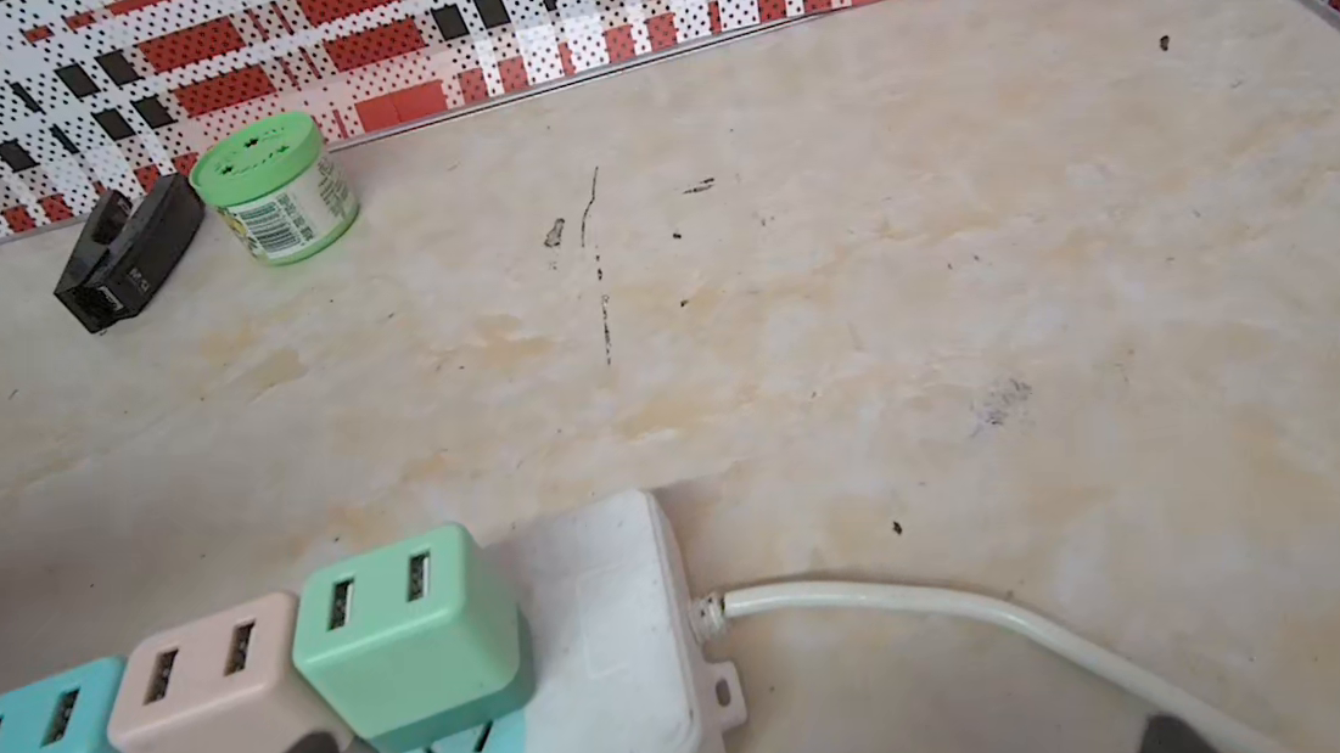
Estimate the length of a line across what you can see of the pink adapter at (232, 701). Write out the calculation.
Actual size ≈ 4.1 cm
Edge pixels: (117, 748), (299, 674)
Apparent size = √((299 − 117)² + (748 − 674)²) = 196 px
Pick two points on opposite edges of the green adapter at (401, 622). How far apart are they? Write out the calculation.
Actual size ≈ 4.9 cm
Edge pixels: (375, 550), (443, 736)
Apparent size = √((443 − 375)² + (736 − 550)²) = 198 px
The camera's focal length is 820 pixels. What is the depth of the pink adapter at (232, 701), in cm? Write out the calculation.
Distance = focal length × actual size ÷ apparent size = 820 × 4.1 ÷ 196 = 17.2 cm
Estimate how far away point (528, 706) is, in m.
0.21
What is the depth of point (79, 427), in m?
0.39
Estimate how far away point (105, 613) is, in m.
0.31
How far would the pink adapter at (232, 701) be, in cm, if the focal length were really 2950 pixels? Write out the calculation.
Distance = focal length × actual size ÷ apparent size = 2950 × 4.1 ÷ 196 = 61.7 cm
